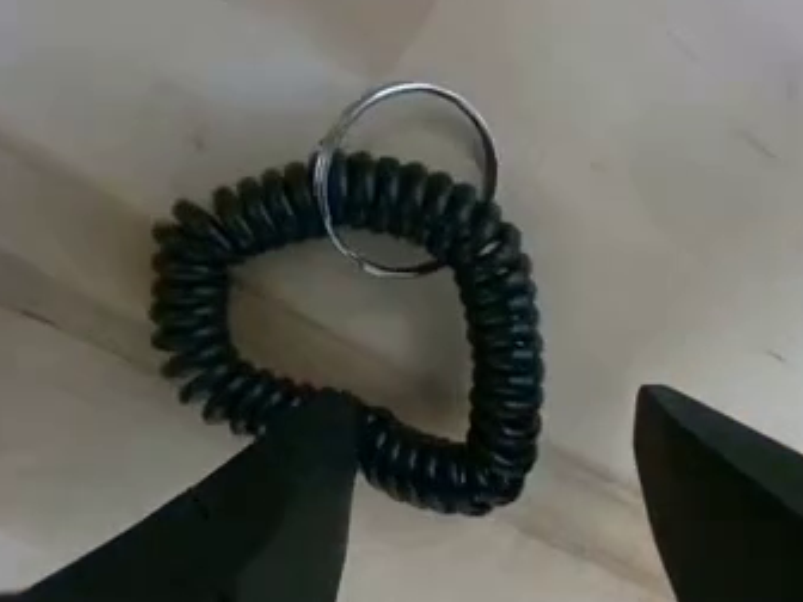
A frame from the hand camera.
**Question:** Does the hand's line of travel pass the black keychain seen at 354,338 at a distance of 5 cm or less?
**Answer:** yes

